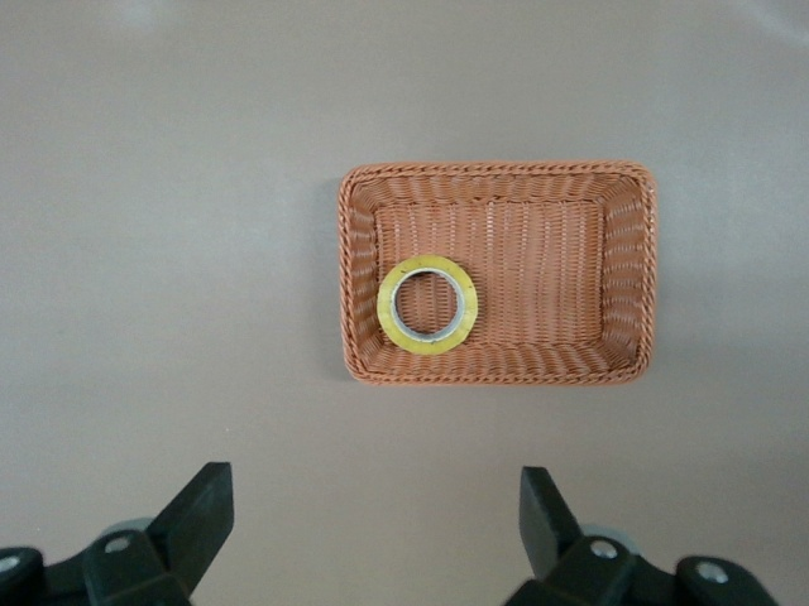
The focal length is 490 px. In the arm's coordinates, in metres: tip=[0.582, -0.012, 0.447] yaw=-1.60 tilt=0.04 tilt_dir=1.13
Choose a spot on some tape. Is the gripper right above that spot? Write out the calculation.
Tape: pixel (427, 344)
Where the gripper would land: (412, 336)
Offset right in the picture ≈ 0.017 m
Offset up in the picture ≈ -0.009 m
Picture right, in the arm's axes = (cos(yaw), sin(yaw)) = (cos(-1.60), sin(-1.60)) = (-0.029, -1.000)
Picture up, in the arm's axes = (-sin(yaw), cos(yaw)) = (1.000, -0.029)
Move = offset right * picture right + offset up * picture up = 0.017 * (-0.029, -1.000) + (-0.009) * (1.000, -0.029) = (-0.009, -0.017) m
New position = tip + move = (0.582, -0.012) + (-0.009, -0.017) = (0.573, -0.029) m
Length of the move = sqrt((-0.009)^2 + (-0.017)^2) = 0.019 m
Lined up (within 0.02 m)? 0.019 < 0.02, so yes
